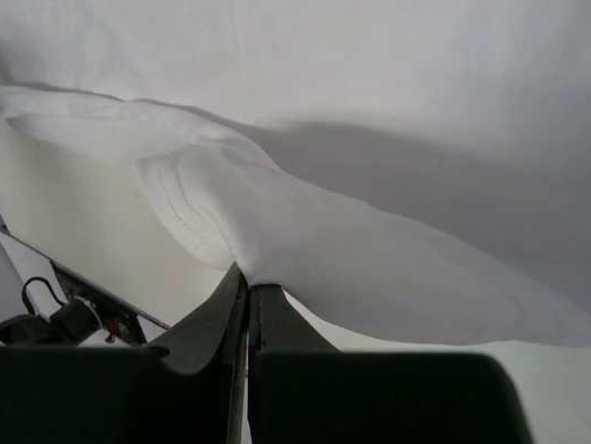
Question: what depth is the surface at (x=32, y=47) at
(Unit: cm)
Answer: 41.1 centimeters

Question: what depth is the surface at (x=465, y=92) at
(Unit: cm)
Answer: 21.7 centimeters

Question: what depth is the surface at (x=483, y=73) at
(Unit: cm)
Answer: 20.8 centimeters

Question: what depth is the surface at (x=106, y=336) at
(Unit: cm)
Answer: 71.1 centimeters

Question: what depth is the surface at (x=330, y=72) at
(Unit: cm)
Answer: 25.0 centimeters

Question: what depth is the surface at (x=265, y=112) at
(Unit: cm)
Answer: 29.1 centimeters

